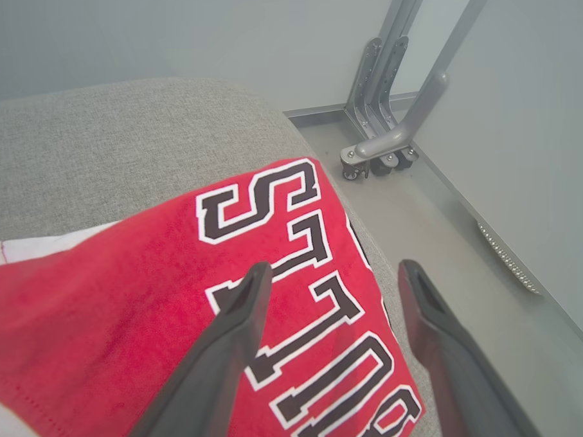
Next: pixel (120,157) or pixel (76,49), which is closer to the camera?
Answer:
Pixel (120,157).
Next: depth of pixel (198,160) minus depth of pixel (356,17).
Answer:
-28.2 cm.
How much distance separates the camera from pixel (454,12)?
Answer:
50.7 cm.
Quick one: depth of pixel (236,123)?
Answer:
27.9 cm.
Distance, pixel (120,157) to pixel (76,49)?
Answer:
32.3 cm.
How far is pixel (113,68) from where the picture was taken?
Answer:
48.6 cm.
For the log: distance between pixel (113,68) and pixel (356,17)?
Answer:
39.1 cm.
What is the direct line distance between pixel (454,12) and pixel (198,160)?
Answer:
53.5 cm.
